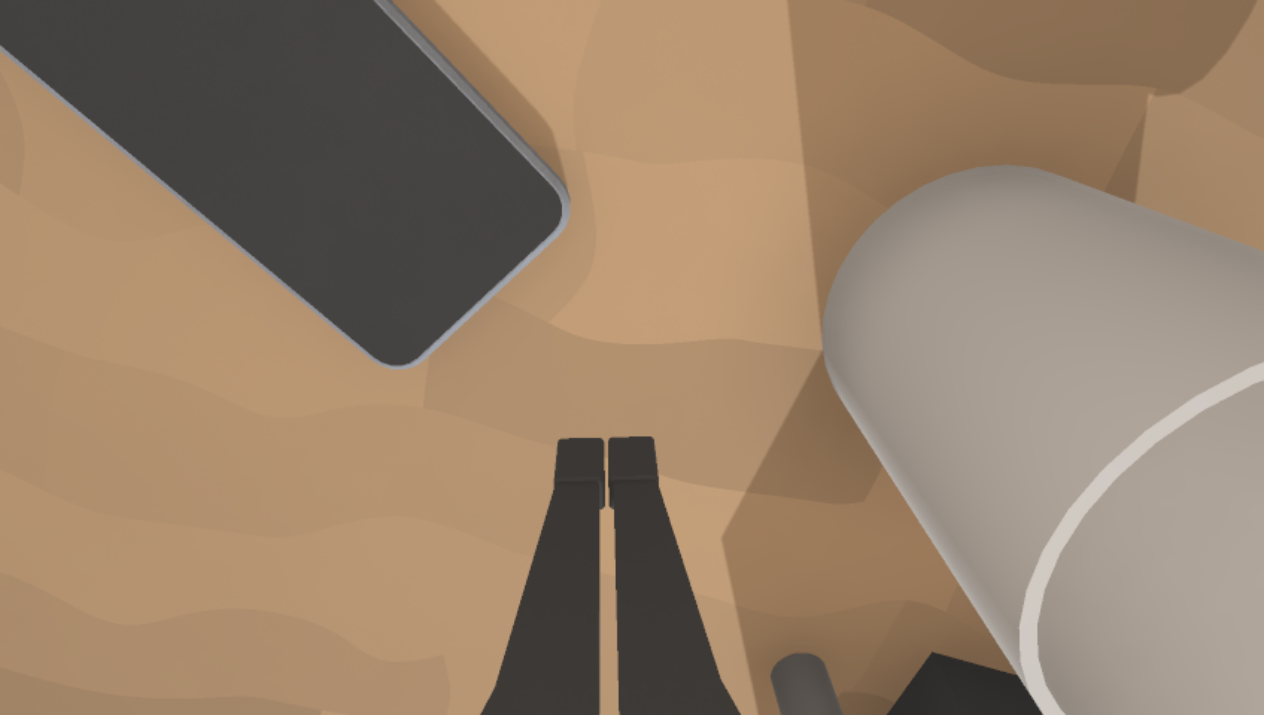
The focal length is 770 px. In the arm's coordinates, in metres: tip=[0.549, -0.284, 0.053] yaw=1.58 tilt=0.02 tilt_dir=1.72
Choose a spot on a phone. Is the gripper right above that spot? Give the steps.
Phone: at (310, 149)
Spot straight below the gripper: (599, 316)
Error right in the image ≈ -0.070 m
Error up in the image ≈ 0.050 m
Image right, in the arm's axes = (cos(yaw), sin(yaw)) = (cos(1.58), sin(1.58)) = (-0.009, 1.000)
Image up, in the arm's axes = (-sin(yaw), cos(yaw)) = (-1.000, -0.009)
Move = error right × image right + error up × image up = -0.070 × (-0.009, 1.000) + 0.050 × (-1.000, -0.009) = (-0.049, -0.070) m
Goal = tip + move = (0.549, -0.284) + (-0.049, -0.070) = (0.500, -0.354) m
Length of the move = √((-0.049)² + (-0.070)²) = 0.085 m
Lined up (within 0.02 m)? 0.085 ≥ 0.02, so no
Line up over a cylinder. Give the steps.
Cylinder: at (804, 685)
Spot straight below the gripper: (599, 316)
Error right in the image ≈ 0.068 m
Error up in the image ≈ -0.134 m
Image right, in the arm's axes = (cos(yaw), sin(yaw)) = (cos(1.58), sin(1.58)) = (-0.009, 1.000)
Image up, in the arm's axes = (-sin(yaw), cos(yaw)) = (-1.000, -0.009)
Move = error right × image right + error up × image up = 0.068 × (-0.009, 1.000) + (-0.134) × (-1.000, -0.009) = (0.133, 0.069) m
Goal = tip + move = (0.549, -0.284) + (0.133, 0.069) = (0.682, -0.215) m
Length of the move = √(0.133² + 0.069²) = 0.150 m
Lined up to begin with (within 0.02 m)? 0.150 ≥ 0.02, so no
